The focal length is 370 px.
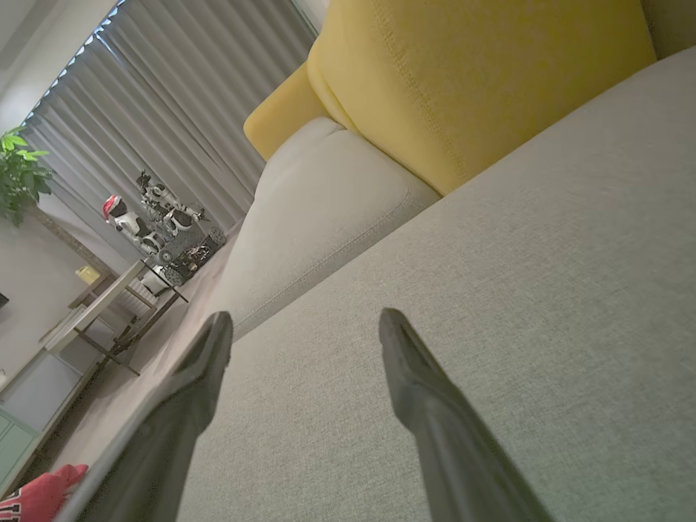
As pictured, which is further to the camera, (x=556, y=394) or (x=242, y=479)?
(x=242, y=479)

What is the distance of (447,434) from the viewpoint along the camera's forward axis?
69 millimetres

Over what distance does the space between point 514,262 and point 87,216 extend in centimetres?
459.2

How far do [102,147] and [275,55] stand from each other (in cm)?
194.5

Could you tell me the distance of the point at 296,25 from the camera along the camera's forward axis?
3332mm

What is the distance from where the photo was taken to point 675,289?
7.96 inches

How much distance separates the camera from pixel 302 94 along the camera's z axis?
268.3cm

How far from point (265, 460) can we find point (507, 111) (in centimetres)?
51.2

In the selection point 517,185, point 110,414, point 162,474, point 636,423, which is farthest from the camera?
point 110,414

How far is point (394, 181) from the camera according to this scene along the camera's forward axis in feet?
2.338

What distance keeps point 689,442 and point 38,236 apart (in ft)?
13.814

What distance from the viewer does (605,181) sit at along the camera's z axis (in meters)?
0.299

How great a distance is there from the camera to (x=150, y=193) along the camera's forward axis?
10.910 ft

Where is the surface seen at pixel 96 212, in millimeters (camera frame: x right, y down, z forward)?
(-2745, -547, 3720)

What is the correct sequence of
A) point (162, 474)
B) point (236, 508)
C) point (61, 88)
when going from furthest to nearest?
1. point (61, 88)
2. point (236, 508)
3. point (162, 474)

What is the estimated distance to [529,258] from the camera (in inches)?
10.93

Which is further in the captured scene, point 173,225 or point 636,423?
point 173,225

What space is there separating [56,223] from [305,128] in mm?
2471

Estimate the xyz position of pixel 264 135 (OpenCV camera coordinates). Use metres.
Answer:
(-0.654, -0.973, 2.858)

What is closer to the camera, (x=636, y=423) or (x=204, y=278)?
(x=636, y=423)

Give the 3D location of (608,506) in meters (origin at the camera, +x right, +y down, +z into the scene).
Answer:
(0.106, 0.100, 0.150)

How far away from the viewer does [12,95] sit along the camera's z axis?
3.169m

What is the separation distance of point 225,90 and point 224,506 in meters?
3.813
